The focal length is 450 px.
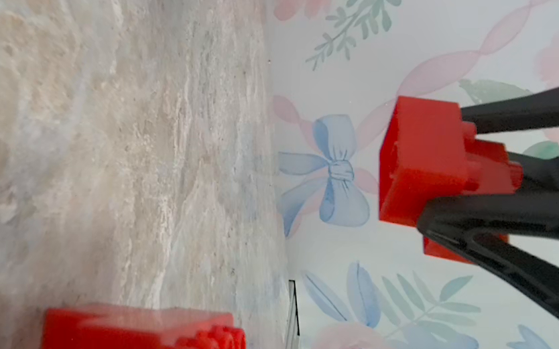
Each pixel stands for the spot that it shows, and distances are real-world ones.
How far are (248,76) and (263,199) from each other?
11.8 centimetres

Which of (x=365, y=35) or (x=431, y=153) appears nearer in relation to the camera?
(x=431, y=153)

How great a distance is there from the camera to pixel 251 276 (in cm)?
38.5

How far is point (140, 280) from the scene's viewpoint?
167 millimetres

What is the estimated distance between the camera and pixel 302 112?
0.62 meters

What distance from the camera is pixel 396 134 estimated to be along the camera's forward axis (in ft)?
0.56

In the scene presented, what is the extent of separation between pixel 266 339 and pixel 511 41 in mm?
418

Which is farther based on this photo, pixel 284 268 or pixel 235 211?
pixel 284 268

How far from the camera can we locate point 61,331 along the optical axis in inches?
4.12

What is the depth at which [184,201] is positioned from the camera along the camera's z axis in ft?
0.73

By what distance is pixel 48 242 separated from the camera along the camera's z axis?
0.11 meters

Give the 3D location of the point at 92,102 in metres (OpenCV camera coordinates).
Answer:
(-0.058, -0.021, 0.132)

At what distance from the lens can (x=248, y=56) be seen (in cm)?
41.7

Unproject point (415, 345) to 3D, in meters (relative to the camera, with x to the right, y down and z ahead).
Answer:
(0.162, 0.203, 0.694)

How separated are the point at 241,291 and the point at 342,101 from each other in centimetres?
33.7

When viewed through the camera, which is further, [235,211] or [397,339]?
[397,339]

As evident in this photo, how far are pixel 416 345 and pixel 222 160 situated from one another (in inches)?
19.19

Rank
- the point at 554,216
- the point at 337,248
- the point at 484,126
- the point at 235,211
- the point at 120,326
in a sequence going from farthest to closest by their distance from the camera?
the point at 337,248 → the point at 235,211 → the point at 484,126 → the point at 554,216 → the point at 120,326

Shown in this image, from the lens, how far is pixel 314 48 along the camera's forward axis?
0.60 meters

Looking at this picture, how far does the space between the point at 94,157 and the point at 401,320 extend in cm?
61.7

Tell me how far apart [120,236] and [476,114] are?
5.28 inches

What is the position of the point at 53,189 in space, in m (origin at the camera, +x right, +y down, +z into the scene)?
(-0.060, 0.005, 0.111)

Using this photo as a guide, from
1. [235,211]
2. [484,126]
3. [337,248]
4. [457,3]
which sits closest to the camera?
[484,126]
